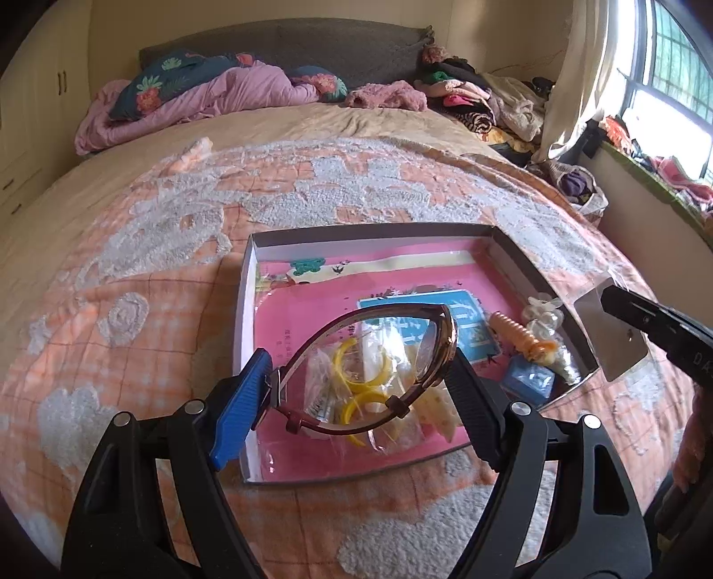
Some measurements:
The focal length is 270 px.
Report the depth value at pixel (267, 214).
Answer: 35.3 cm
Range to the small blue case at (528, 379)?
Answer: 17.9 cm
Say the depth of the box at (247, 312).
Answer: 21.4 cm
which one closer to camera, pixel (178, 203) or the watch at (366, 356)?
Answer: the watch at (366, 356)
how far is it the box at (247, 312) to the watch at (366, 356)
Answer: 10.7 cm
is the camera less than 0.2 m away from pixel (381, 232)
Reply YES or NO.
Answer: NO
